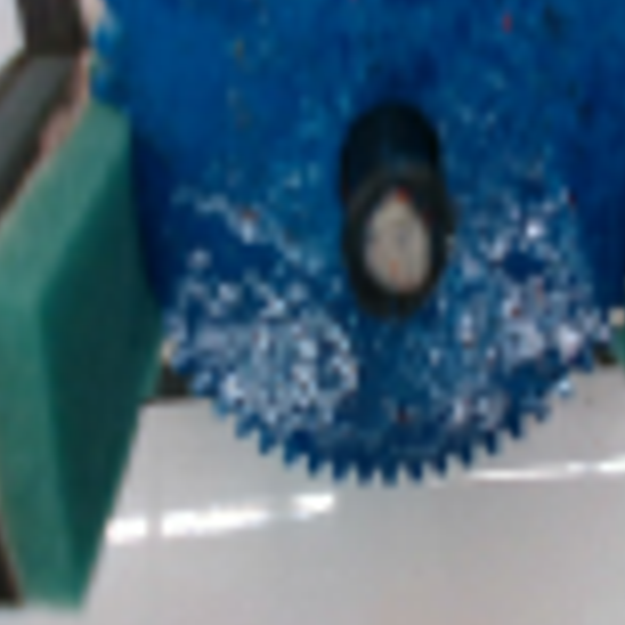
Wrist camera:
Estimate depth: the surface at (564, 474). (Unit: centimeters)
26.8 cm
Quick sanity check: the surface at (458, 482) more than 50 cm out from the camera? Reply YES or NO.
NO
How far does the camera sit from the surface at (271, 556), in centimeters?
28.1 cm
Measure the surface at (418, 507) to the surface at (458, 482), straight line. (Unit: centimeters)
2.2 cm
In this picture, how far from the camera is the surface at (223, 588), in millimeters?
286 mm
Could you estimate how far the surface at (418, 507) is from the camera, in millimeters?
271 mm
